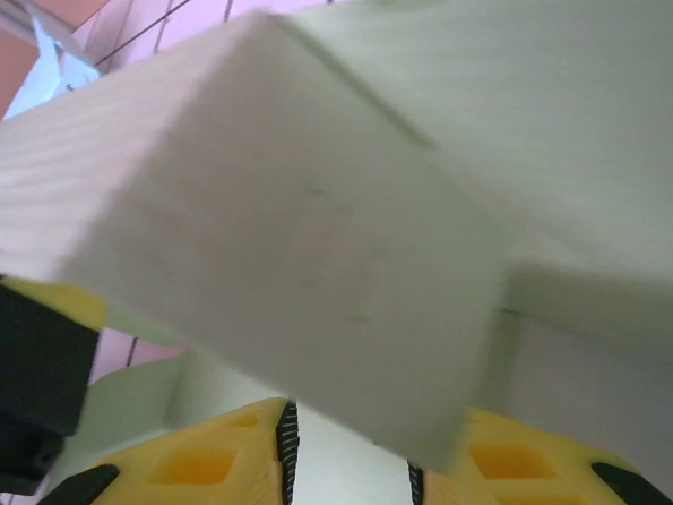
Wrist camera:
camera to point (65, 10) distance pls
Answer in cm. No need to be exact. I'd estimate 60 centimetres.
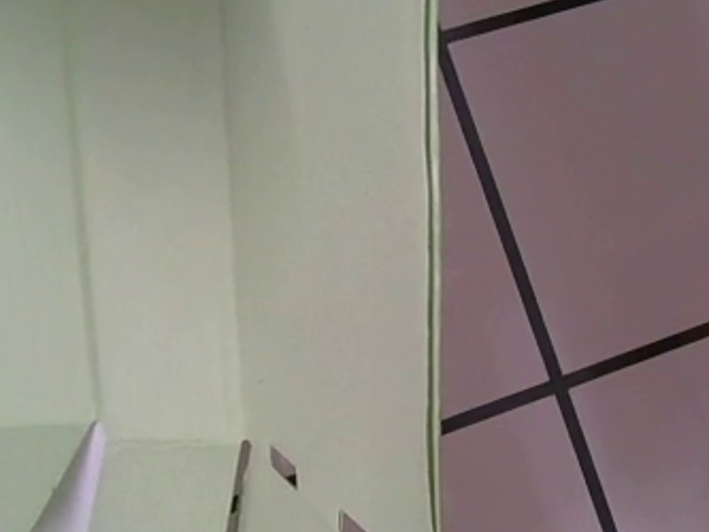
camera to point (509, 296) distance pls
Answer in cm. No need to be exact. I'd estimate 22 centimetres.
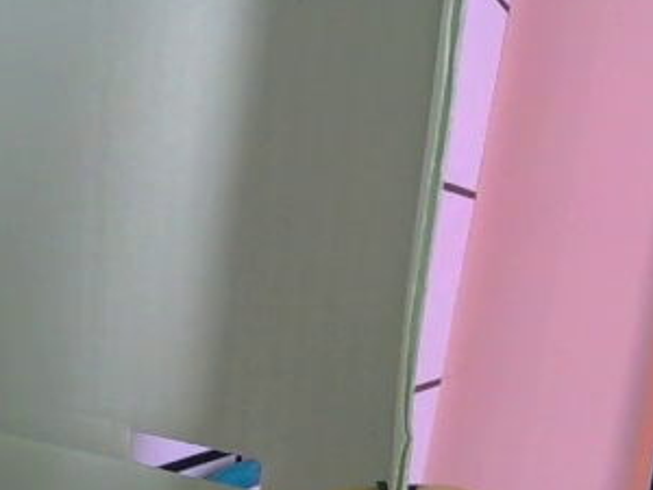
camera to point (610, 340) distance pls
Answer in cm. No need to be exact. I'd estimate 46 centimetres.
